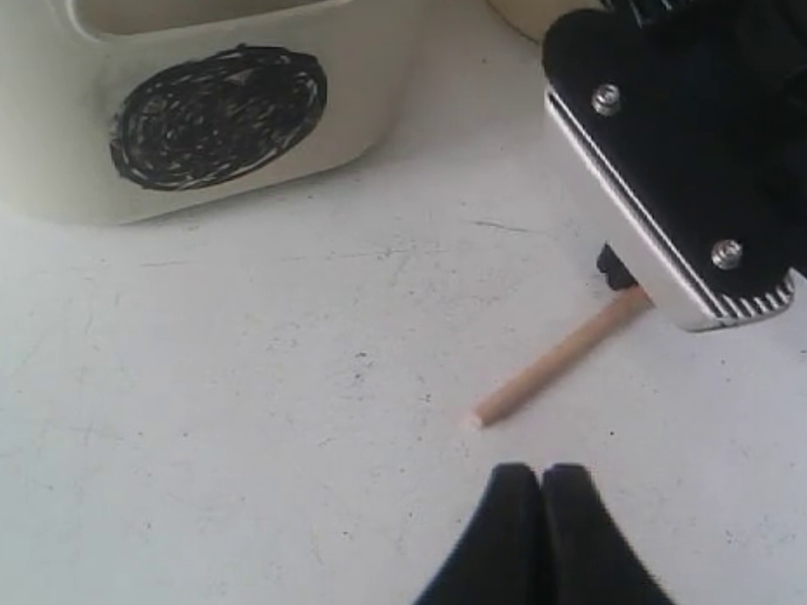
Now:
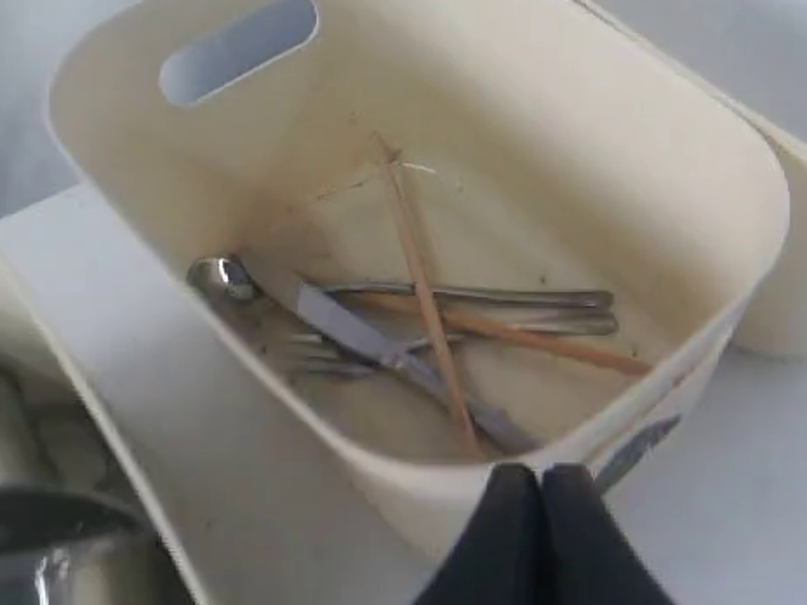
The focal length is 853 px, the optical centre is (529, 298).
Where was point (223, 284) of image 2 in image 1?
out of view
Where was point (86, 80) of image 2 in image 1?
out of view
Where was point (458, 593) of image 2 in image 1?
on the gripper
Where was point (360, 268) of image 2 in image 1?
out of view
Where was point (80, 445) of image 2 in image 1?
out of view
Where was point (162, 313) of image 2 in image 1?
out of view
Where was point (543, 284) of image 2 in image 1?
out of view
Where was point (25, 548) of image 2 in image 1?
out of view
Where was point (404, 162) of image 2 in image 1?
out of view
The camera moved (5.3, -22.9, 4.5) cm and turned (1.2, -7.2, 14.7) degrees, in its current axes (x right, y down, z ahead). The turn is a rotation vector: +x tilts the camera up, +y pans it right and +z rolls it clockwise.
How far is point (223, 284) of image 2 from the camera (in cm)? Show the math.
Match in image 1: out of view, so can't triangulate
Depth: about 44.7 cm
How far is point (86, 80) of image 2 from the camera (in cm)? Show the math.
Match in image 1: out of view, so can't triangulate
Depth: about 32.8 cm
